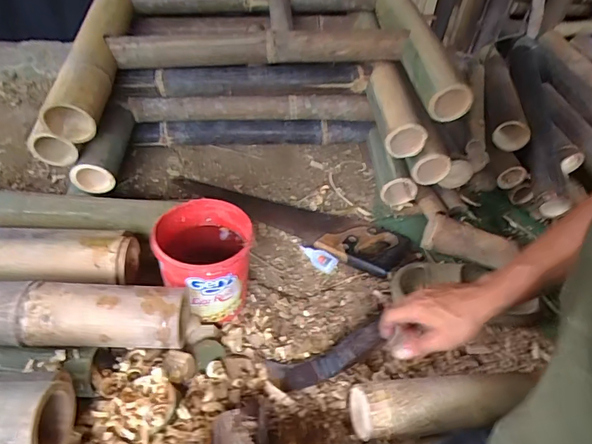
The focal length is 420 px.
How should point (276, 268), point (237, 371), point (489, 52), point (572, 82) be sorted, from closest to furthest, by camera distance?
point (237, 371), point (276, 268), point (572, 82), point (489, 52)

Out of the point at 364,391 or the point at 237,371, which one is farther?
the point at 237,371

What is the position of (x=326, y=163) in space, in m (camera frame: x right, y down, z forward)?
(0.072, -0.139, 0.996)

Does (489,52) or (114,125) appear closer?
(114,125)

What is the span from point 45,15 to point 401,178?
3.286 ft

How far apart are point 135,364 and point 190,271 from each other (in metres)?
0.154

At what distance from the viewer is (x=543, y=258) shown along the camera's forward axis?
18.02 inches

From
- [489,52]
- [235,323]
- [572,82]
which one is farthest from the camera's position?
[489,52]

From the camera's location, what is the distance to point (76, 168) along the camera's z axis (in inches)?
28.98

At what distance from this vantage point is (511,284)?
472 millimetres

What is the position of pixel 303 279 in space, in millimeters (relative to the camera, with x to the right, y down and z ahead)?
(12, 102, 747)

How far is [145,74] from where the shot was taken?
0.793 m

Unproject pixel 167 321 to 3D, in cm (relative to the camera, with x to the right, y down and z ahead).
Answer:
(-16.5, 12.7, 53.7)

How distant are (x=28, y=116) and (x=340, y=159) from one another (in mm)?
732

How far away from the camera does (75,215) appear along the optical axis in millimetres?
734

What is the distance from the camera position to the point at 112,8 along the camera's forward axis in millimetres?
766

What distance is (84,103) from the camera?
2.071 feet

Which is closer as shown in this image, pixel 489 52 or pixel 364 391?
pixel 364 391

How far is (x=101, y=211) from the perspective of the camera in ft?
2.397

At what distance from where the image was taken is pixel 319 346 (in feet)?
2.160

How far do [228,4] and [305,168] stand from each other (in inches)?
15.57

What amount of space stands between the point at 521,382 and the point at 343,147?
2.049 ft

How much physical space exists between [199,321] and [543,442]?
0.461 metres
